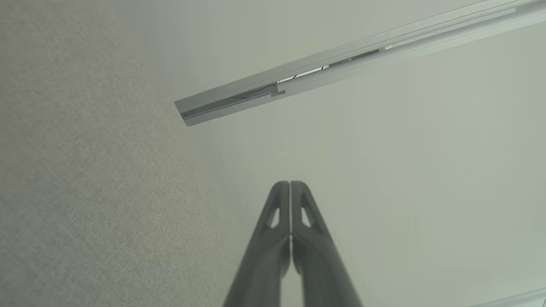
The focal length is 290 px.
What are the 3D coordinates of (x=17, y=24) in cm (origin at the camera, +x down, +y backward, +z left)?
(-8.4, -19.6, 16.6)

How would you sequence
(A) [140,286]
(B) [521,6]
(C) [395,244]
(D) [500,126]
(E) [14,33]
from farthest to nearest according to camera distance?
1. (C) [395,244]
2. (D) [500,126]
3. (B) [521,6]
4. (A) [140,286]
5. (E) [14,33]

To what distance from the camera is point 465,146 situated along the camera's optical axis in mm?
770

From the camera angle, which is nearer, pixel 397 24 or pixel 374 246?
pixel 397 24

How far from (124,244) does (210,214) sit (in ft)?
0.582

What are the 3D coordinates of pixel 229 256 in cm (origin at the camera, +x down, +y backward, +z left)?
(14.9, -41.6, 6.3)

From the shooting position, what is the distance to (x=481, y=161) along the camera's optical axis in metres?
0.788

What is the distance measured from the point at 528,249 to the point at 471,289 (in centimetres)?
25.5

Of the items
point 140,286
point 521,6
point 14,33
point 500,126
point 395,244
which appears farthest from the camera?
point 395,244

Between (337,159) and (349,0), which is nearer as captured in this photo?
(349,0)

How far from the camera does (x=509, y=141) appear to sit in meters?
0.759

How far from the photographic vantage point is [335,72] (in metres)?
0.693

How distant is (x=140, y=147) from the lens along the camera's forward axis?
288 millimetres

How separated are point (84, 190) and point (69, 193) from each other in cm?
1.3

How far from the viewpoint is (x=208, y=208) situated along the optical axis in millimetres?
397

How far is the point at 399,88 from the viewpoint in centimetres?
70.7

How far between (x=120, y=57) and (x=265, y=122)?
45.4 cm

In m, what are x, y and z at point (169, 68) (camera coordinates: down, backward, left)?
(-0.191, -0.677, 0.231)

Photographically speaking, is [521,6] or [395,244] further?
[395,244]

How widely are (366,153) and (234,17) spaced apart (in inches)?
18.46

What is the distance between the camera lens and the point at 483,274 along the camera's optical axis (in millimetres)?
989

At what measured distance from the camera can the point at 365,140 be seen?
30.13 inches

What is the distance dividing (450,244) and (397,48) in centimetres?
68.6
